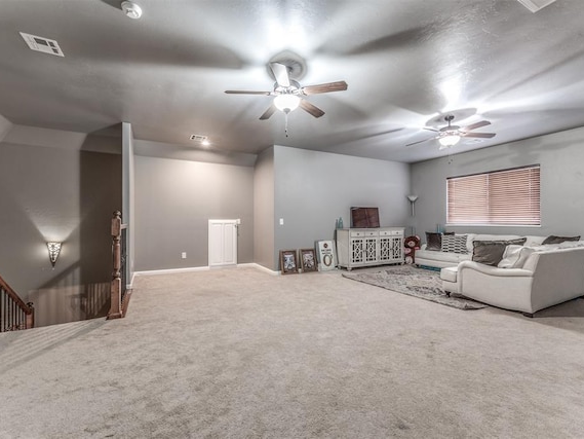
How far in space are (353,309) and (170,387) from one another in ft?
7.27

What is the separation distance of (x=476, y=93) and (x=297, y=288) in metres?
3.48

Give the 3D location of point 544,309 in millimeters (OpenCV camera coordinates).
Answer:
(3017, 1082, 3457)

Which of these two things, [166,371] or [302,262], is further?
[302,262]

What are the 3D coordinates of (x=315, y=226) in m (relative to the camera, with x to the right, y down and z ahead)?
(0.50, 0.16, 6.08)

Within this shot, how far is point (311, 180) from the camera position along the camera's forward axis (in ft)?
19.9

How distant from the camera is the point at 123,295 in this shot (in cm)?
393

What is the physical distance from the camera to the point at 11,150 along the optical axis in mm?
4519

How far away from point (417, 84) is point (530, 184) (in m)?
3.76

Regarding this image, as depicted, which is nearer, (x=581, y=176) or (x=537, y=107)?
(x=537, y=107)

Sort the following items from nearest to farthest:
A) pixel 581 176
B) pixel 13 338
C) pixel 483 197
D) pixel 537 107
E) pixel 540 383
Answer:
1. pixel 540 383
2. pixel 13 338
3. pixel 537 107
4. pixel 581 176
5. pixel 483 197

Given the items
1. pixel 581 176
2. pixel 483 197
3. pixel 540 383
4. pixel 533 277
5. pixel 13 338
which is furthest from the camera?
pixel 483 197

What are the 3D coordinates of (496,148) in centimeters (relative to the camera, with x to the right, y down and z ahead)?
(405, -141, 571)

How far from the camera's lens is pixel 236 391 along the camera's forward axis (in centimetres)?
177

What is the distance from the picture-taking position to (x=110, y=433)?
4.59 feet

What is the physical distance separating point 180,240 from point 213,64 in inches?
154

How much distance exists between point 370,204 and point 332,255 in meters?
1.71

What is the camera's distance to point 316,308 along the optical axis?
3.45m

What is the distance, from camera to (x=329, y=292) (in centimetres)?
422

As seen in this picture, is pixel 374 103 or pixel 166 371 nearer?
pixel 166 371

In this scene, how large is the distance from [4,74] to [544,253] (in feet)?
19.8

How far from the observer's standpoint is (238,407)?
1.62m

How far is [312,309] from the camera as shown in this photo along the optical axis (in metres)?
3.41
